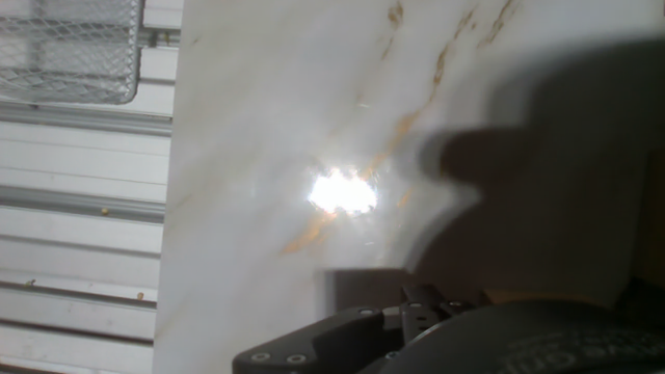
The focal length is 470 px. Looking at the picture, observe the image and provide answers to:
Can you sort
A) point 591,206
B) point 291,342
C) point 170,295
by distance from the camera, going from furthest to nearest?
point 170,295 > point 591,206 > point 291,342

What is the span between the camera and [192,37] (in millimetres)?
241

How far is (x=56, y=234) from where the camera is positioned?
251 mm

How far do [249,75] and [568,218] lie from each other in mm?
170

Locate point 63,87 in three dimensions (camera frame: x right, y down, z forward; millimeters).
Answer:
(-144, -53, 247)

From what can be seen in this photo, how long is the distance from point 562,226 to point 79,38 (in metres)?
0.261

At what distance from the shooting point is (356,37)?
23.2cm

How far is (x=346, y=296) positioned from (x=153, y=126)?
0.132 m

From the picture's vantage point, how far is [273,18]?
0.236 metres

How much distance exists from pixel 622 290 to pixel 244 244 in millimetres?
183

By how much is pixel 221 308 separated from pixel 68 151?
0.116 metres

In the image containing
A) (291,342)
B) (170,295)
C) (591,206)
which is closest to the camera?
(291,342)

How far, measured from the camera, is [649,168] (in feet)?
0.713

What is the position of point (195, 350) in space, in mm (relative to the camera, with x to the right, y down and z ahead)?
(-74, 83, 243)

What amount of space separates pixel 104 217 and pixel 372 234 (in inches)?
5.54

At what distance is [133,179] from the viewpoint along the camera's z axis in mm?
246

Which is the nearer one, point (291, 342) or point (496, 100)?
point (291, 342)

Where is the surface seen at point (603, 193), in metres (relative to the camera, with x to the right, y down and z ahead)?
(0.124, 0.002, 0.222)

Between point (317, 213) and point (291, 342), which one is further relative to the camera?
point (317, 213)

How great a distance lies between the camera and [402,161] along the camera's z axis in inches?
9.07

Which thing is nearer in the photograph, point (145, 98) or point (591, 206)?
point (591, 206)

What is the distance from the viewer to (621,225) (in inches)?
8.72

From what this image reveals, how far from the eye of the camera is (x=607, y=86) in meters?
0.221
